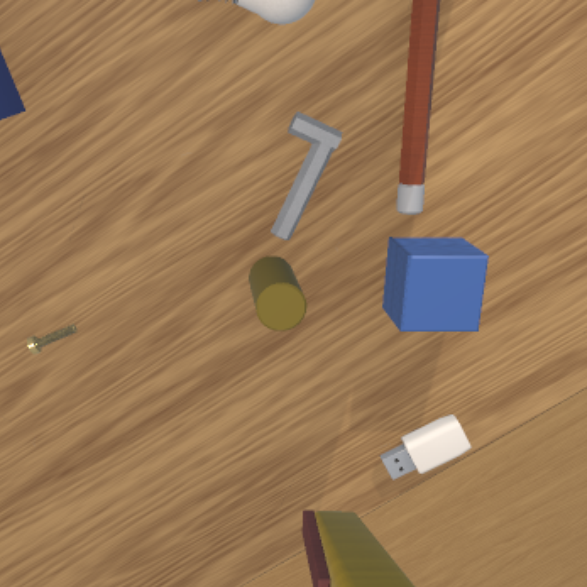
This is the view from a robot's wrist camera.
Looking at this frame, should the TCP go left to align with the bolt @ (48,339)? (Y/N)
Y
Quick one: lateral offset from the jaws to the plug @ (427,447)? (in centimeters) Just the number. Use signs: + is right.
11.4
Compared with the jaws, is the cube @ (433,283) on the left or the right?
right
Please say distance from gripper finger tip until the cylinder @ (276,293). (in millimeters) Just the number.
150
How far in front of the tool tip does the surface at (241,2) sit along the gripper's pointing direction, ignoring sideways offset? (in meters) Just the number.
0.161
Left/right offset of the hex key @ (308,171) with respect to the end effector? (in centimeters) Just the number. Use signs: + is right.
5.7
